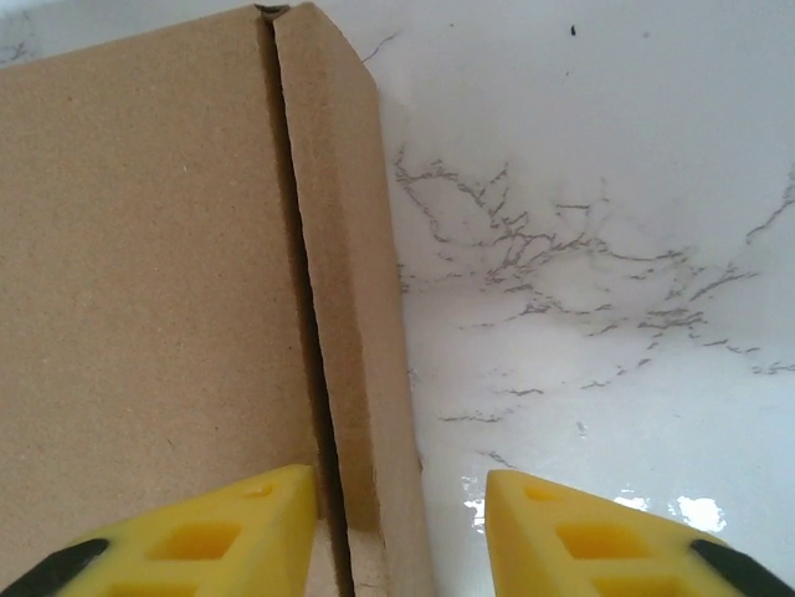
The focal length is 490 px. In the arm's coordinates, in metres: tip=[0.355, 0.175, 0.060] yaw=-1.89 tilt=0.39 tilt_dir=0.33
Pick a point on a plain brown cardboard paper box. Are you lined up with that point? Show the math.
Plain brown cardboard paper box: pixel (189, 336)
Spot straight below the gripper: (406, 479)
Gap right in the picture ≈ -0.040 m
Gap up in the picture ≈ 0.029 m
Picture right, in the arm's axes = (cos(yaw), sin(yaw)) = (cos(-1.89), sin(-1.89)) = (-0.314, -0.949)
Picture up, in the arm's axes = (-sin(yaw), cos(yaw)) = (0.949, -0.314)
Move = gap right · picture right + gap up · picture up = -0.040 · (-0.314, -0.949) + 0.029 · (0.949, -0.314) = (0.040, 0.029) m
Target = tip + move = (0.355, 0.175) + (0.040, 0.029) = (0.395, 0.204) m
Length of the move = √(0.040² + 0.029²) = 0.049 m
Lined up (within 0.02 m)? 0.049 ≥ 0.02, so no
